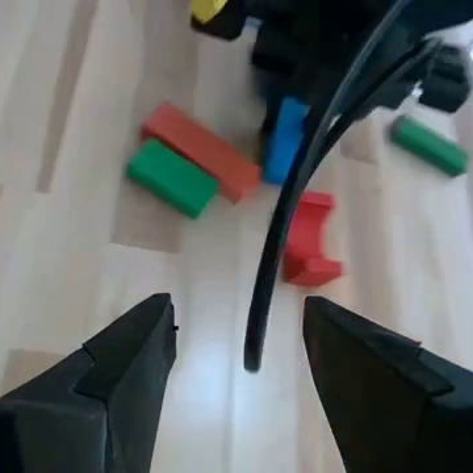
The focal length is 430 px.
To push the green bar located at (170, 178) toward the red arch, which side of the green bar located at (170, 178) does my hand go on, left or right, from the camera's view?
Left
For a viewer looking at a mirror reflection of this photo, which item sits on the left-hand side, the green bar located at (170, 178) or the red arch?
The red arch
